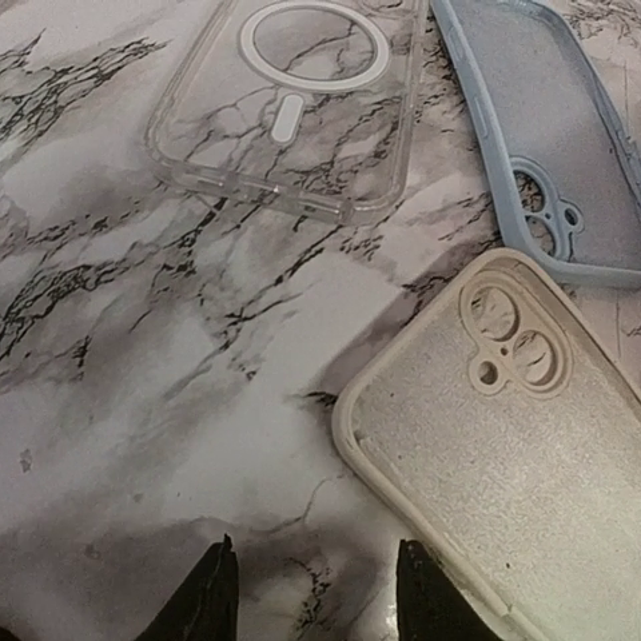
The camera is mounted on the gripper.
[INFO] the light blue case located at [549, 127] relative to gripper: Right 92 mm / up 97 mm / forward 106 mm
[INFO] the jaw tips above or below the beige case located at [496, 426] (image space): Below
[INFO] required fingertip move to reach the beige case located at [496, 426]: Right 49 mm / up 16 mm / forward 31 mm
